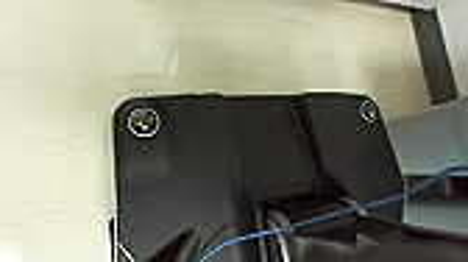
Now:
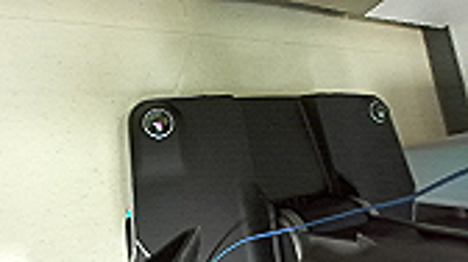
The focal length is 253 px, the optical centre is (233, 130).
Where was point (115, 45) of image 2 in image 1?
[102, 39]
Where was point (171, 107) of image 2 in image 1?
[157, 105]
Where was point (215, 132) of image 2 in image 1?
[203, 131]
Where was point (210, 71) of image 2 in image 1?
[200, 67]
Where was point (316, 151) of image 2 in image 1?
[306, 151]
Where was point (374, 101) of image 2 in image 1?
[366, 101]
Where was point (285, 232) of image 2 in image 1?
[271, 233]
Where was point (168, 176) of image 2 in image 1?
[153, 177]
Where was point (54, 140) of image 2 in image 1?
[36, 137]
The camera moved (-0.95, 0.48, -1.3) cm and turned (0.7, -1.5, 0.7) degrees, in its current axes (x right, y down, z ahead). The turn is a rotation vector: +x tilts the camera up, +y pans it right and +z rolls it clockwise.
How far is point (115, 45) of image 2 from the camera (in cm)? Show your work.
Match in image 1: (102, 39)
Lens distortion: small
Corrected for the turn = (102, 39) rotated by (-0.7, 1.5, -0.7) degrees = (110, 45)
Disparity in x = 110 − 115 = -5 px, too small to triangulate
Depth by eye ≈ 74.8 cm
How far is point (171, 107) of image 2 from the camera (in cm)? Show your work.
Match in image 1: (157, 105)
Lens distortion: small
Corrected for the turn = (157, 105) rotated by (-0.7, 1.5, -0.7) degrees = (164, 109)
Disparity in x = 164 − 171 = -7 px, too small to triangulate
Depth by eye ≈ 47.9 cm
